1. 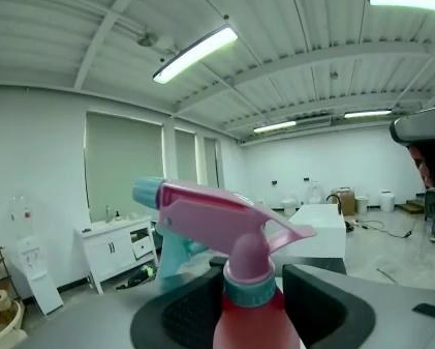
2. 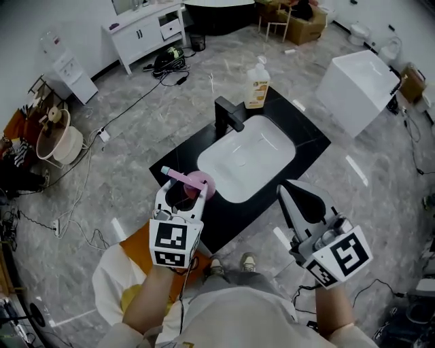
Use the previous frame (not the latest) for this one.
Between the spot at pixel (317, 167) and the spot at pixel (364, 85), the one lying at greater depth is the spot at pixel (317, 167).
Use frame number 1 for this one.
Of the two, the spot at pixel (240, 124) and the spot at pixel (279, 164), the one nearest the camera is the spot at pixel (240, 124).
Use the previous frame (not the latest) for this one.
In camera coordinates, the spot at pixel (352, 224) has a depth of 2.42 m.
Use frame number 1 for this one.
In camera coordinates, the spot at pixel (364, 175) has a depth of 3.30 m.
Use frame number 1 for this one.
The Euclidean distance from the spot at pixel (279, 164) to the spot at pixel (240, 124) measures 1.88 m.
